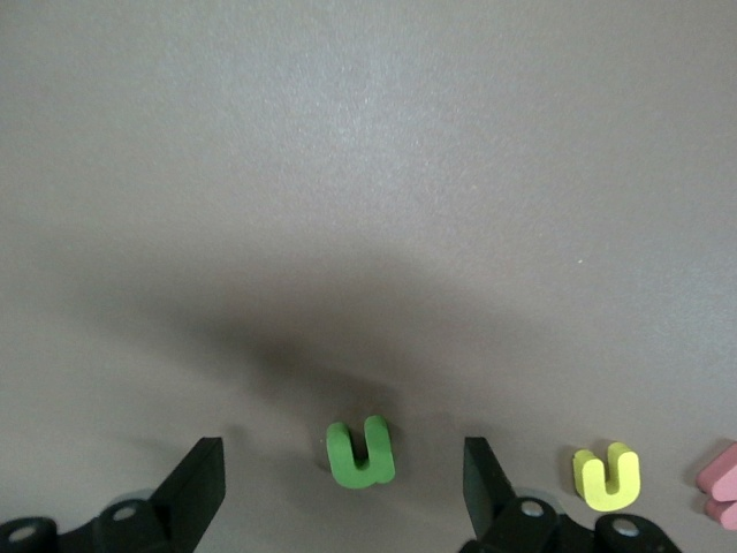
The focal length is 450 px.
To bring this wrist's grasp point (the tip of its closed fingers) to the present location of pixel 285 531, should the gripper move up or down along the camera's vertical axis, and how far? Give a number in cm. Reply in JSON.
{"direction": "down", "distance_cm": 3.6}

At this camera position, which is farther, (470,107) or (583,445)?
(583,445)

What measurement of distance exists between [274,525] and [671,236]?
0.188 metres

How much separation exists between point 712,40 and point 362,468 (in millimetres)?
198

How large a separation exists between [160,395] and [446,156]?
0.438 feet

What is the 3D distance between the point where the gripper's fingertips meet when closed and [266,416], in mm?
31

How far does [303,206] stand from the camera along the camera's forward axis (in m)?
0.155

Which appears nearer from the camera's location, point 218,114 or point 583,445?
point 218,114

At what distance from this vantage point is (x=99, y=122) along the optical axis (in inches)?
5.71

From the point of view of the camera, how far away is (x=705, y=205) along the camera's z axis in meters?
0.166

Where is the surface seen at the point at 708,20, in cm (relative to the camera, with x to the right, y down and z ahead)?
(11.7, -9.1, 15.5)

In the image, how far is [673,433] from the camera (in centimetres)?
18.0

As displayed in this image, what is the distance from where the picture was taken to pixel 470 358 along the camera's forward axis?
168 millimetres

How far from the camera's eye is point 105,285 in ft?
0.503

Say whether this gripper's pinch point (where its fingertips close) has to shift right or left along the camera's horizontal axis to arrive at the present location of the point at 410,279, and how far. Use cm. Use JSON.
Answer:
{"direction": "right", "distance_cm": 2.4}

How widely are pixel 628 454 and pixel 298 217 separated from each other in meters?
0.155

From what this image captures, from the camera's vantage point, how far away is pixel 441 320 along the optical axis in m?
0.165

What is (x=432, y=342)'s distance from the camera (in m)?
0.166

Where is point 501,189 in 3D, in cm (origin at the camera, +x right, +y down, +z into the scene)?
(4.6, -3.3, 15.9)

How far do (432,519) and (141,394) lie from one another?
0.400 feet

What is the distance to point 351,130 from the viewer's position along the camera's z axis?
15.2cm

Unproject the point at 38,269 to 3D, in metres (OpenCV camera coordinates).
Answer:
(-0.114, -0.004, 0.151)

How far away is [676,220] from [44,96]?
0.736 feet

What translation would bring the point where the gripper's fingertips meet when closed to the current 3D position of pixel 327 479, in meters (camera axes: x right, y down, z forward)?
(-0.007, 0.014, 0.007)

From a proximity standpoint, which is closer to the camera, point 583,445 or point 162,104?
point 162,104
